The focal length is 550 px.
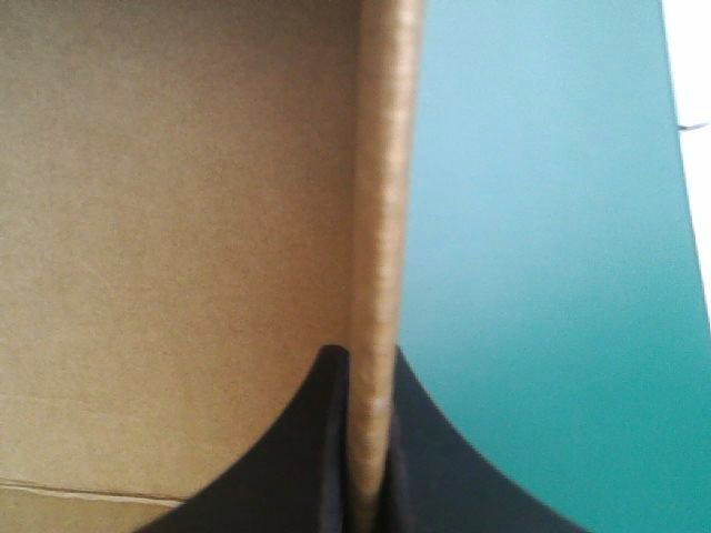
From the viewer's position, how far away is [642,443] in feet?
0.934

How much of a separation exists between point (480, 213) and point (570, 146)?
0.055m

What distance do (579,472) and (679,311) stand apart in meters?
0.096

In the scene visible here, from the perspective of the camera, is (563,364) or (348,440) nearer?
(348,440)

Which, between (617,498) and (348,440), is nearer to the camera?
(348,440)

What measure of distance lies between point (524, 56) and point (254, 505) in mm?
246

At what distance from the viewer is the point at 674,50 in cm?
27.1

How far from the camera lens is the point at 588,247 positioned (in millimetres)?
272

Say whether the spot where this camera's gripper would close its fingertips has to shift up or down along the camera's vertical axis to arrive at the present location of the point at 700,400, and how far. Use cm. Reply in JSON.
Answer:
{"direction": "down", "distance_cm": 5.1}

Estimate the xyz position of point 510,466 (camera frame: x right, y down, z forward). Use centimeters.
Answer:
(7.7, 11.2, 27.4)

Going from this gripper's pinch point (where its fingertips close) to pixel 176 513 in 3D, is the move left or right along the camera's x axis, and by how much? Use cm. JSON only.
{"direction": "left", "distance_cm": 2.1}

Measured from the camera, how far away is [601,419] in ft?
0.919

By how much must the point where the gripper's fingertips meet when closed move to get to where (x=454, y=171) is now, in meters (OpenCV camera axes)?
(0.046, -0.065, 0.137)

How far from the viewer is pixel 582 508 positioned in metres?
0.282

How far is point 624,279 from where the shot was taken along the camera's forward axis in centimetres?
27.7

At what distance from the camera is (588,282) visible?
0.898ft

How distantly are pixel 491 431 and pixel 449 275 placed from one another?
3.17 inches

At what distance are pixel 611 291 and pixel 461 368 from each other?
0.280 ft

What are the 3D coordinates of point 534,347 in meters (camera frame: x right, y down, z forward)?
(0.089, 0.052, 0.272)

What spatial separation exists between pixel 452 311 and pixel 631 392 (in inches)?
4.14

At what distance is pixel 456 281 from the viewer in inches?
10.35

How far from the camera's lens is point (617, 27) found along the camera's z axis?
0.870ft

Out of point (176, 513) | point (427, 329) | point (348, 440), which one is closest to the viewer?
point (176, 513)

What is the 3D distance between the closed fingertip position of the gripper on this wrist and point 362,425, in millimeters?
38

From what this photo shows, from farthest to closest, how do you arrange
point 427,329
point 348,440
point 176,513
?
point 427,329 > point 348,440 > point 176,513

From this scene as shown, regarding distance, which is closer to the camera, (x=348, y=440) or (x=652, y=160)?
(x=348, y=440)

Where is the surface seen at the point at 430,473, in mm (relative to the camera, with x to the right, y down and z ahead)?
(10, 31, 73)
